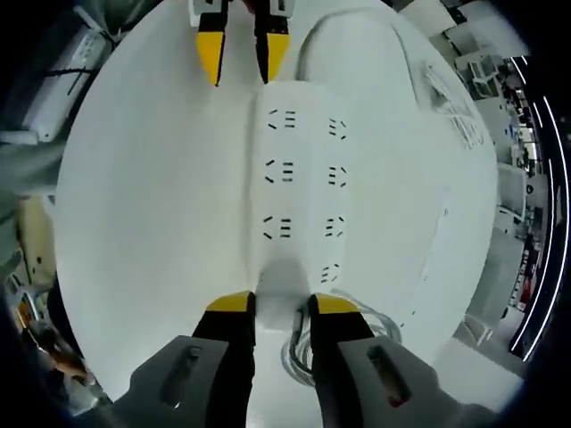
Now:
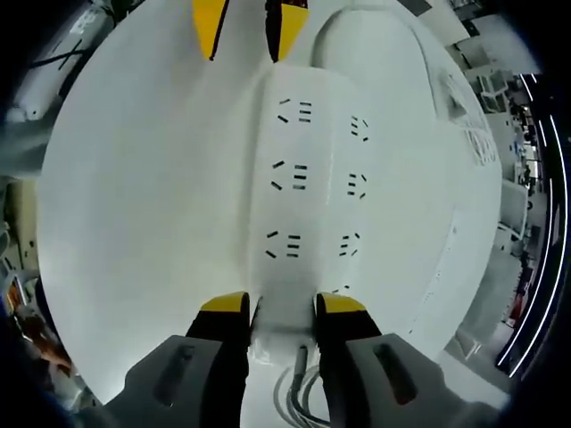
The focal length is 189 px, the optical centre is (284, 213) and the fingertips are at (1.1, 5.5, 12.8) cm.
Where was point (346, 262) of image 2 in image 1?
[333, 242]
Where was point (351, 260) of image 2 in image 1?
[337, 241]
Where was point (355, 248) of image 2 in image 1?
[340, 230]
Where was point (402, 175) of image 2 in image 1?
[383, 165]
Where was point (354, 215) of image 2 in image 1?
[337, 201]
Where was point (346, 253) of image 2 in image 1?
[332, 234]
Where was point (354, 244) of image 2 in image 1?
[339, 227]
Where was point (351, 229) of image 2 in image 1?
[335, 213]
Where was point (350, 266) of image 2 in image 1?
[337, 246]
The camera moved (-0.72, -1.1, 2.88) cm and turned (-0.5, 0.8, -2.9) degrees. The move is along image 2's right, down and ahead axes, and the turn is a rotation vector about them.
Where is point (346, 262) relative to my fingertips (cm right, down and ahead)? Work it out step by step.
In image 1: (333, 242)
Lens distortion: too large to triangulate
Estimated depth ≈ 13.8 cm
Right of the camera ≈ 4.8 cm
Down from the camera ≈ 3.8 cm
Offset = (right, down, depth) − fingertips = (4.8, 3.8, 13.8) − (1.1, 5.5, 12.8) = (3.7, -1.7, 1.0) cm
Between the fingers? maybe
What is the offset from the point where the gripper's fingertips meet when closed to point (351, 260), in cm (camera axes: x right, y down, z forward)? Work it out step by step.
In image 1: (337, 241)
Lens distortion: too large to triangulate
Estimated depth ≈ 14.2 cm
Right of the camera ≈ 5.3 cm
Down from the camera ≈ 3.8 cm
Offset = (right, down, depth) − fingertips = (5.3, 3.8, 14.2) − (1.1, 5.5, 12.8) = (4.2, -1.7, 1.4) cm
Between the fingers? maybe
